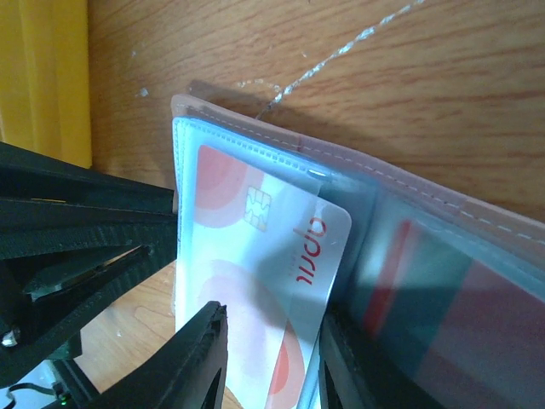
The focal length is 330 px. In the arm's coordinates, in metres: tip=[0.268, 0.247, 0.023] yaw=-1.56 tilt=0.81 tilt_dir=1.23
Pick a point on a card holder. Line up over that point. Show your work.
Card holder: pixel (441, 273)
Going straight down, the gripper lands at: (278, 315)
Error right in the image ≈ 0.040 m
Error up in the image ≈ 0.024 m
Image right, in the arm's axes = (cos(yaw), sin(yaw)) = (cos(-1.56), sin(-1.56)) = (0.011, -1.000)
Image up, in the arm's axes = (-sin(yaw), cos(yaw)) = (1.000, 0.011)
Move = error right × image right + error up × image up = 0.040 × (0.011, -1.000) + 0.024 × (1.000, 0.011) = (0.024, -0.040) m
Goal = tip + move = (0.268, 0.247) + (0.024, -0.040) = (0.292, 0.207) m
Length of the move = √(0.024² + (-0.040)²) = 0.047 m
Already lined up (within 0.02 m)? 0.047 ≥ 0.02, so no
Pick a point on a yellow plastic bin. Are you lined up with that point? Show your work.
Yellow plastic bin: pixel (44, 59)
Going straight down, the gripper lands at: (278, 315)
Error right in the image ≈ -0.128 m
Error up in the image ≈ 0.084 m
Image right, in the arm's axes = (cos(yaw), sin(yaw)) = (cos(-1.56), sin(-1.56)) = (0.011, -1.000)
Image up, in the arm's axes = (-sin(yaw), cos(yaw)) = (1.000, 0.011)
Move = error right × image right + error up × image up = -0.128 × (0.011, -1.000) + 0.084 × (1.000, 0.011) = (0.083, 0.129) m
Goal = tip + move = (0.268, 0.247) + (0.083, 0.129) = (0.351, 0.376) m
Length of the move = √(0.083² + 0.129²) = 0.153 m
Lined up (within 0.02 m)? 0.153 ≥ 0.02, so no
